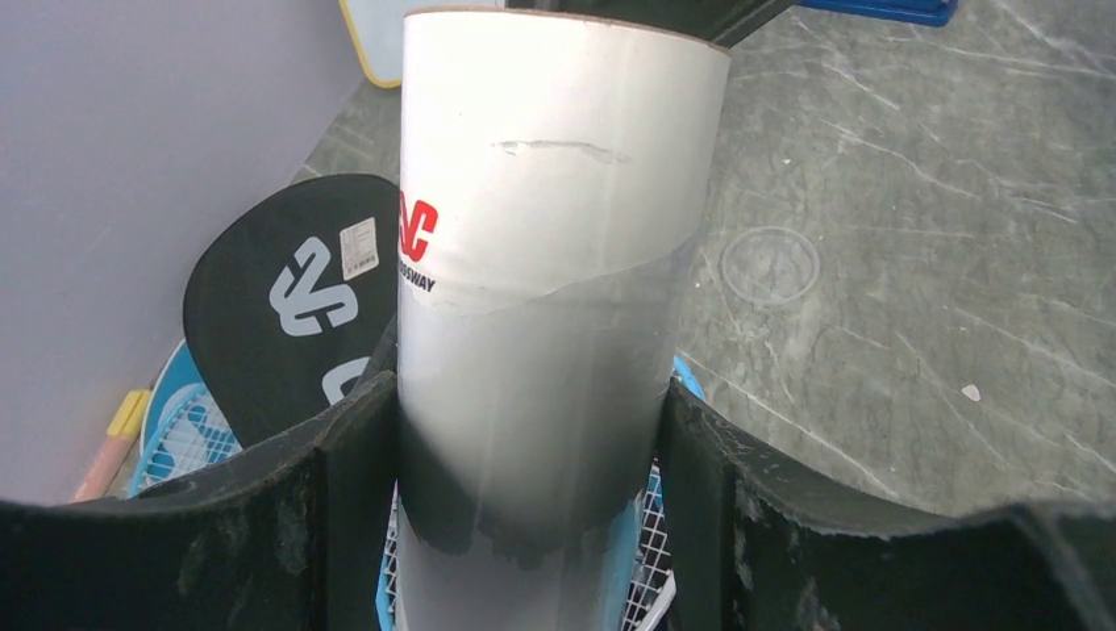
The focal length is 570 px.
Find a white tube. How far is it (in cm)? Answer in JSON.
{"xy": [563, 104], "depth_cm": 8.5}
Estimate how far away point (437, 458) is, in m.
0.113
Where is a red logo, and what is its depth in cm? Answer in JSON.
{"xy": [424, 216], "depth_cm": 9.9}
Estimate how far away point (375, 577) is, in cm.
11.7
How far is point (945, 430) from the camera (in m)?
0.333
